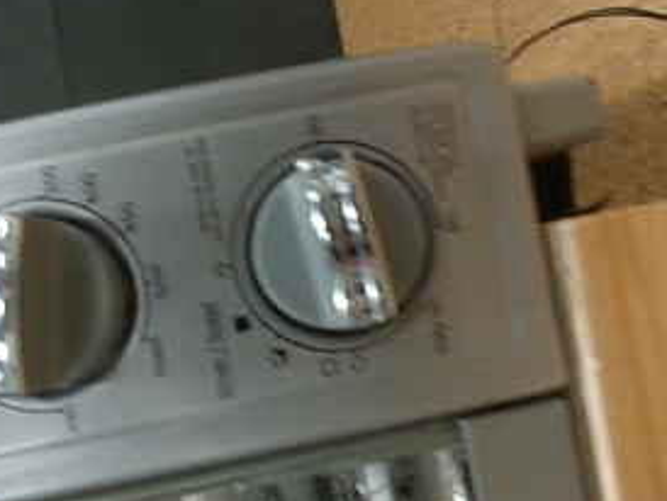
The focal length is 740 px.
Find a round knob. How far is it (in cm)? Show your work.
Position in the image: (40, 297)
Opposite edges: (40, 217), (40, 395)
Apparent span = 395 - 217 = 178 px
Physical span ≈ 3.3 cm
Depth = focal length × physical span / apparent span = 740 × 3.3 / 178 = 13.7 cm
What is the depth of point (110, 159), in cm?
15.1
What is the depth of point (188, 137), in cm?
15.2
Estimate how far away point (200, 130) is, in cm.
15.2
